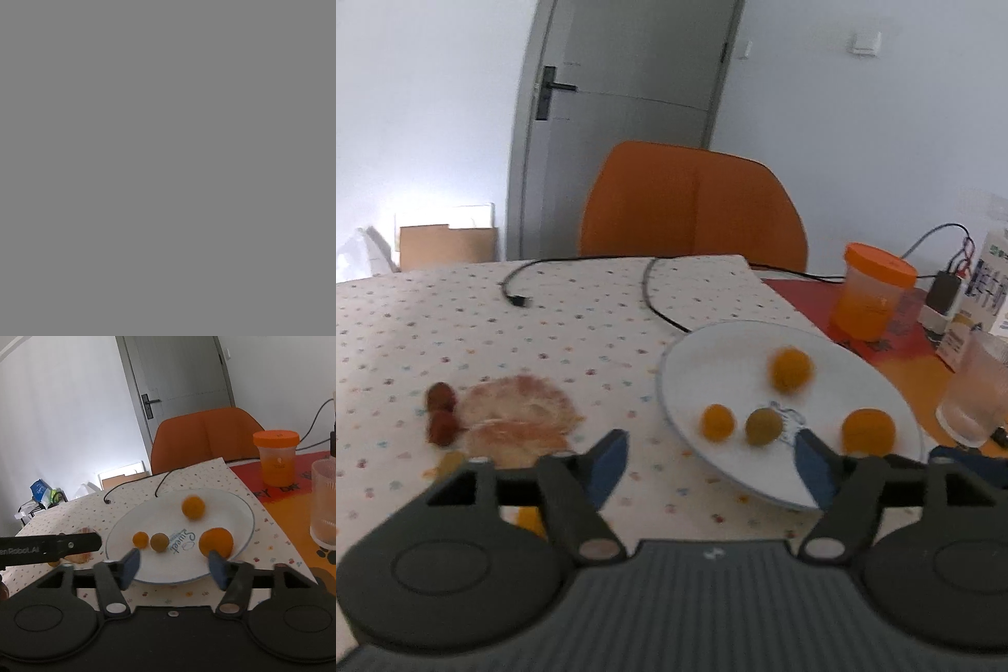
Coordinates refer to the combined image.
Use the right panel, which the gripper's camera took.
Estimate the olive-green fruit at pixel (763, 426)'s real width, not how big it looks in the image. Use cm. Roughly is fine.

3 cm

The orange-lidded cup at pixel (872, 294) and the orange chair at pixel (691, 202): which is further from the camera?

The orange chair

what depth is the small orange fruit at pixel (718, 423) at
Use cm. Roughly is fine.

26 cm

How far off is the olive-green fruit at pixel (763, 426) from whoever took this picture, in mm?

260 mm

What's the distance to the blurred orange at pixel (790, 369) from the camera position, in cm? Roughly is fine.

31 cm

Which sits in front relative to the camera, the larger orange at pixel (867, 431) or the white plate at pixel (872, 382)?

The larger orange

